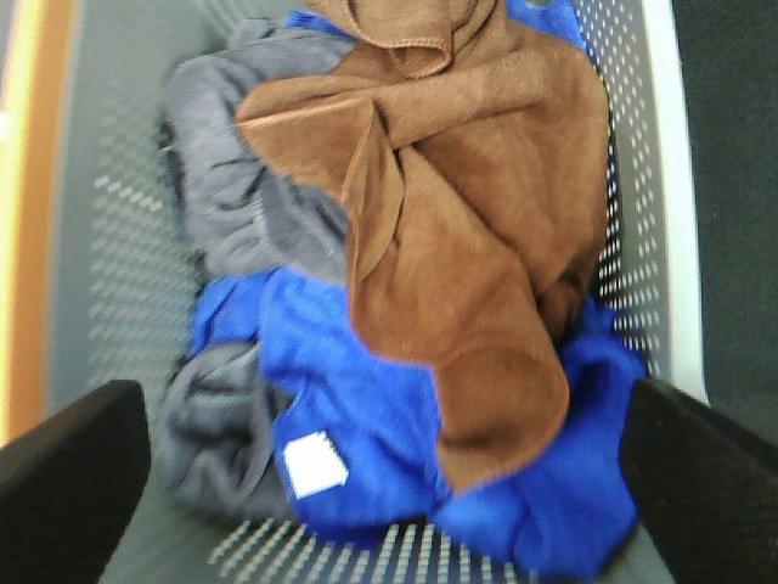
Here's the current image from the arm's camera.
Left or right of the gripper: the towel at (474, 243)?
right
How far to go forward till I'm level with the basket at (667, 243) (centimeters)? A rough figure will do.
12 centimeters
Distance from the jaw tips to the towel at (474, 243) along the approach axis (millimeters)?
188 millimeters
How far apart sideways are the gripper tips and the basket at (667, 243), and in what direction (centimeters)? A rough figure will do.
right by 11 centimeters
